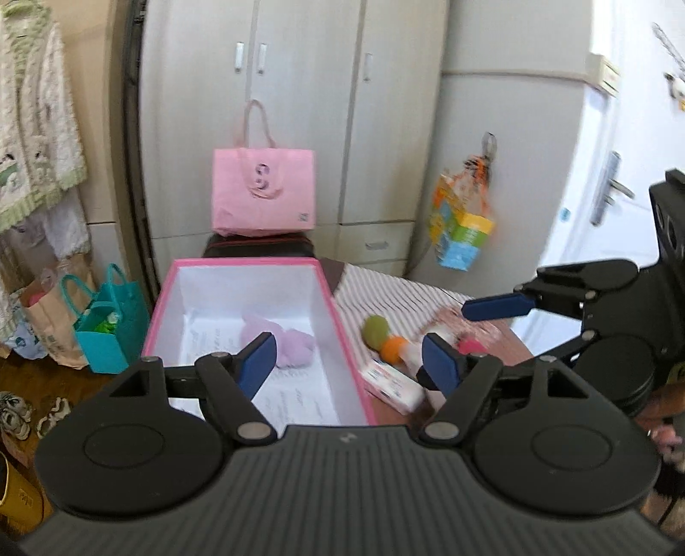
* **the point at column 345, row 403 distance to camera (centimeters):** 30.5
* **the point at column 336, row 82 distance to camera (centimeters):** 93.0
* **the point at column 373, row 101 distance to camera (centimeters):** 100.8
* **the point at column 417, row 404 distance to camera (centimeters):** 35.7
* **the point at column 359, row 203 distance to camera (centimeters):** 120.0
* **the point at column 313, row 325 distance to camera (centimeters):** 46.0
